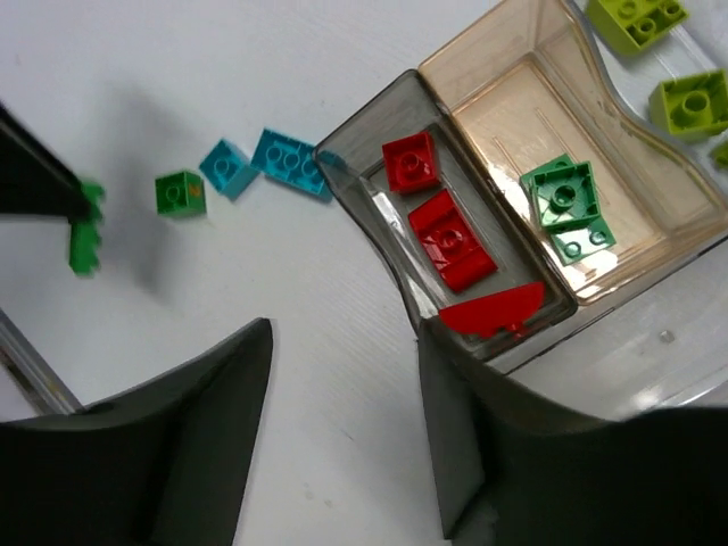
(1) If this photo were printed as a transparency, would the small green brick @ (688,107) appear on the left or right when viewed face-up?
Solution: right
(2) Is this statement true or false: the small green brick @ (688,107) is not to the left of the green lego @ (180,190)?
Solution: true
(3) If the picture were mirrored top-to-bottom, would the small green brick @ (688,107) then sit nearer the bottom edge than the green lego @ (180,190)?
Solution: yes
(4) Which half of a mirrored copy of this photo contains the green lego @ (180,190), right or left?
Solution: right
(5) Turn the image a quarter turn anticlockwise: which of the small green brick @ (688,107) or the green lego @ (180,190) is then nearer the right-hand edge?
Solution: the green lego
